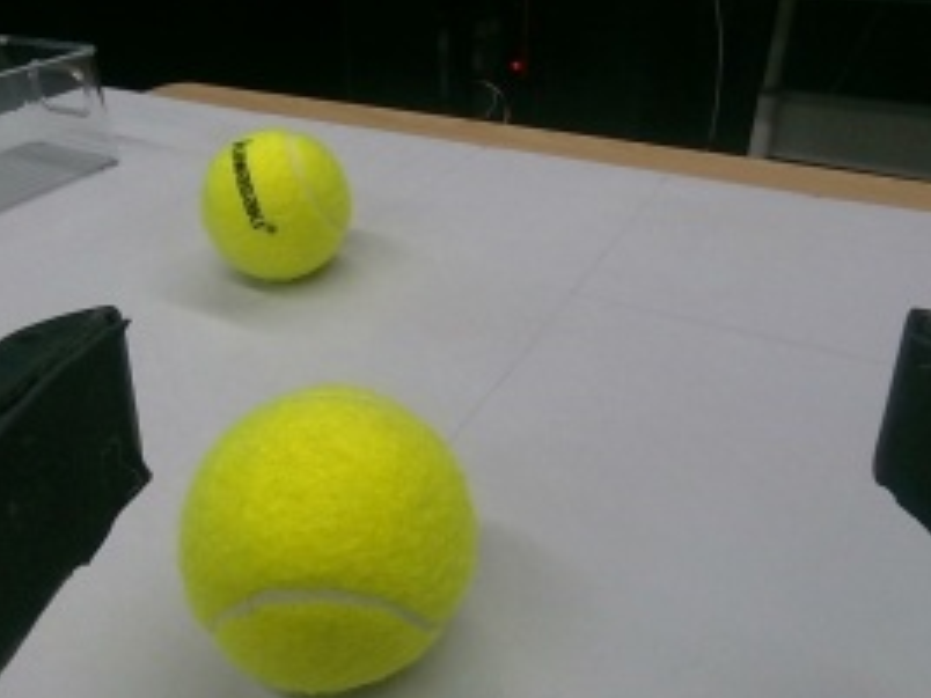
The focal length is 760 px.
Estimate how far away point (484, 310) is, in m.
0.32
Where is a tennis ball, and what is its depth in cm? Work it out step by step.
Location: (328, 515)
Edge pixels: (220, 647), (431, 436)
Apparent span = sqrt((431 - 220)^2 + (647 - 436)^2) = 298 px
Actual span ≈ 6.1 cm
Depth = focal length * actual span / apparent span = 760 * 6.1 / 298 = 15.6 cm
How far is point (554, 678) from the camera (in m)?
0.18
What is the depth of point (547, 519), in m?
0.22
